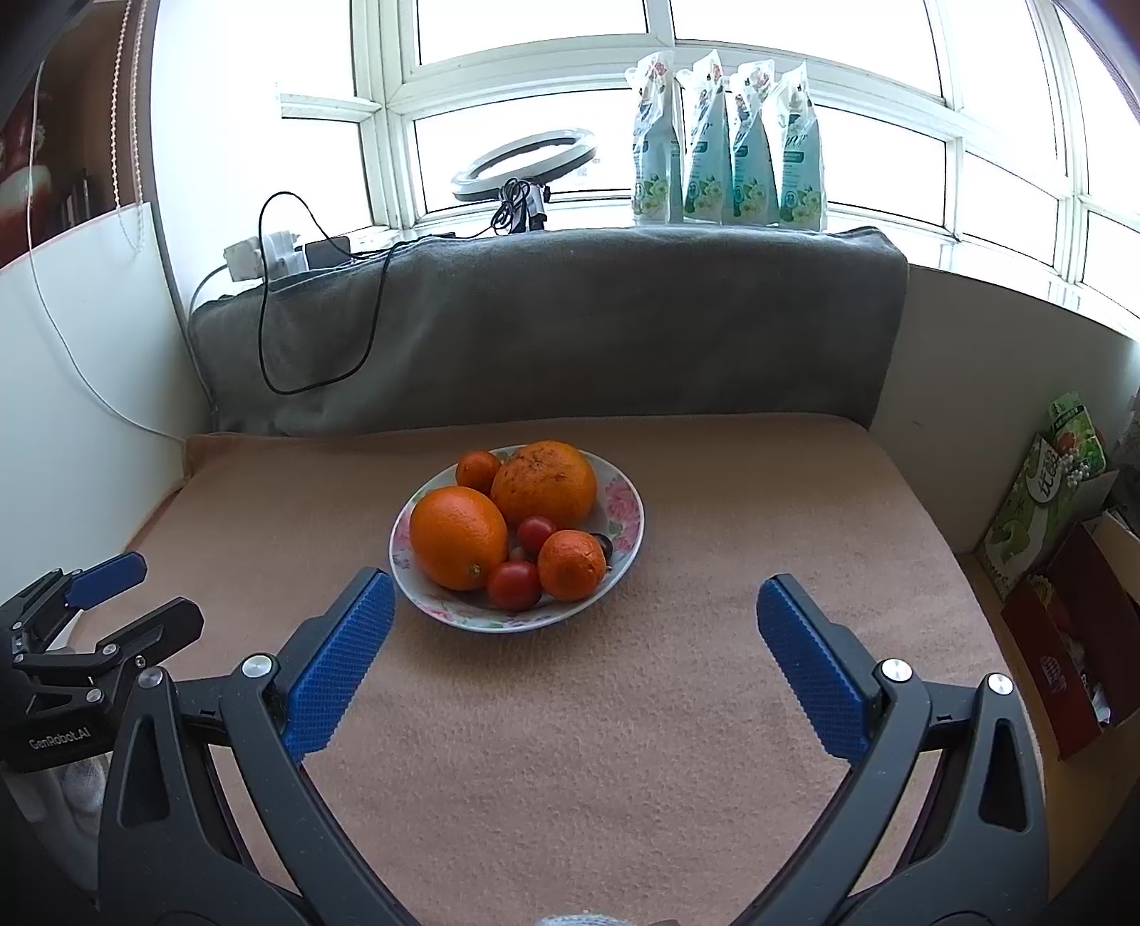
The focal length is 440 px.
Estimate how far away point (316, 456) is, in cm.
43.9
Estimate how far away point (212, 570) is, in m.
0.303
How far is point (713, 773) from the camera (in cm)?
16.5
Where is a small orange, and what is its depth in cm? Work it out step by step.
Location: (571, 560)
Opposite edges: (571, 530), (571, 601)
Size in pixels = 601 − 530 = 71 px
Physical size ≈ 4.0 cm
Depth = focal length × physical size ÷ size in pixels = 440 × 4.0 ÷ 71 = 24.8 cm
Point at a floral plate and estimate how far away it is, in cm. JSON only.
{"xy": [615, 516], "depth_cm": 30.5}
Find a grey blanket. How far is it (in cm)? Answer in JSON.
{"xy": [682, 320], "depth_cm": 35.8}
